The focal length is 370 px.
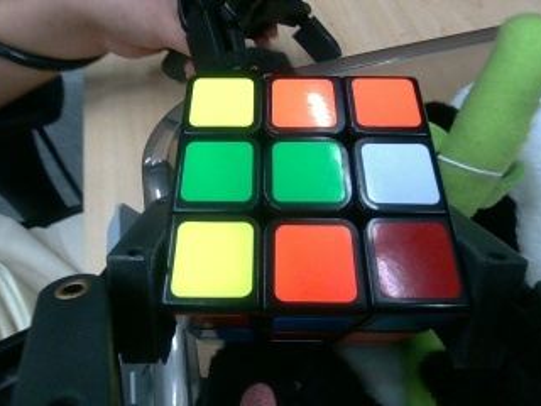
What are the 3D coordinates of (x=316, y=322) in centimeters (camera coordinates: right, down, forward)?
(0.9, 2.3, 7.3)

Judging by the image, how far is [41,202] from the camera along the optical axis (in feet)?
1.716

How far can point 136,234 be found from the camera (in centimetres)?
7.5

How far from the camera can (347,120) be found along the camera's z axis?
3.34 inches

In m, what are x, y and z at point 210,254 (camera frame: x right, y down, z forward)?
(-0.012, 0.010, 0.071)

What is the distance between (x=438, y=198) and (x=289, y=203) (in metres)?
0.031

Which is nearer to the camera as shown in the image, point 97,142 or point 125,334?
point 125,334

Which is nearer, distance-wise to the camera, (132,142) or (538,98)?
(538,98)

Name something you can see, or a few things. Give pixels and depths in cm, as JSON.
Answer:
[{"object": "green stalk", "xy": [501, 109], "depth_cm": 7.8}, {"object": "scrambled puzzle cube", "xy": [308, 185], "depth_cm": 7.7}]

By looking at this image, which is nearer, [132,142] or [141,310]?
[141,310]

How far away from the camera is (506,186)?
0.090 m

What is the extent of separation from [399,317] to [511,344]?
20 millimetres

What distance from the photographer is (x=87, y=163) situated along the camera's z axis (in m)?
0.310

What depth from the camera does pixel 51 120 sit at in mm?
388

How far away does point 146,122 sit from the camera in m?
0.328

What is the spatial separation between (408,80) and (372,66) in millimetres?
81

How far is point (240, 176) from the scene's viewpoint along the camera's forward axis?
0.256 feet
